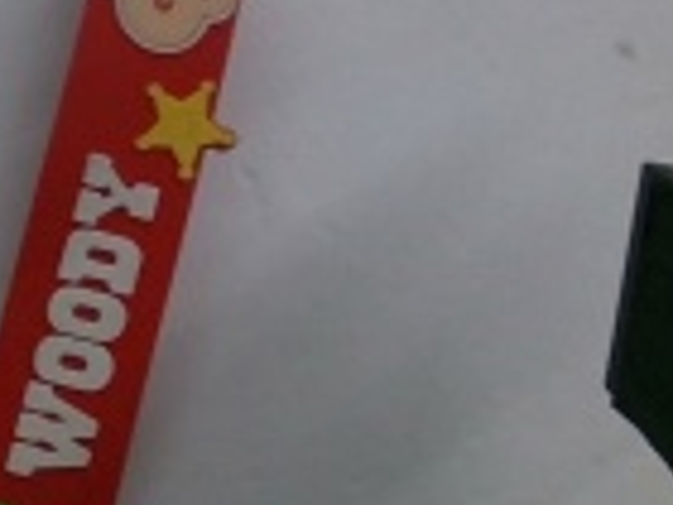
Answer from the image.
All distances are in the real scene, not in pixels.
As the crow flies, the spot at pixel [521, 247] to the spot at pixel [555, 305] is 0.8 centimetres.
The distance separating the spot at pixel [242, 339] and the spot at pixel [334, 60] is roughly 3.7 centimetres.
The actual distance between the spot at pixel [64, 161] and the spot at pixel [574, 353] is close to 6.6 centimetres.
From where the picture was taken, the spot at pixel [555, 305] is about 13.5 centimetres away.
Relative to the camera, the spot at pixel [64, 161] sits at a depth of 10.4 centimetres.
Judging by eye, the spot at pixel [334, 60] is 13.2 centimetres from the camera.
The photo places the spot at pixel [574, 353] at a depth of 13.5 centimetres.
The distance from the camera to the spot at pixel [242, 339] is 12.0 centimetres.
